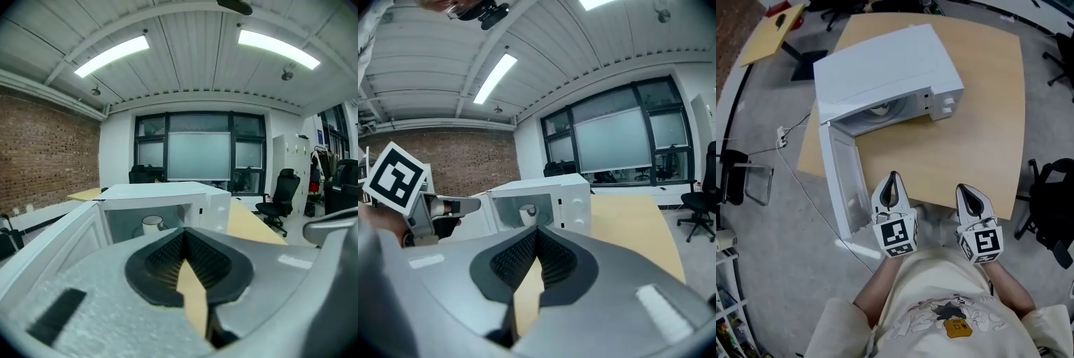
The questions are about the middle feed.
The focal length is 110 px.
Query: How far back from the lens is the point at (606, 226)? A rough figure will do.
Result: 43 centimeters
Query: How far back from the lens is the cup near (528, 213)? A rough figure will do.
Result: 47 centimeters
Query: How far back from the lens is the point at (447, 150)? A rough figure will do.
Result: 218 centimeters
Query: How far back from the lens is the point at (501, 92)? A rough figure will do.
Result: 191 centimeters
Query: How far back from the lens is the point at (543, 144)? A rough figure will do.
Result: 306 centimeters
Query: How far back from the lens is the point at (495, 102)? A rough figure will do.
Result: 223 centimeters
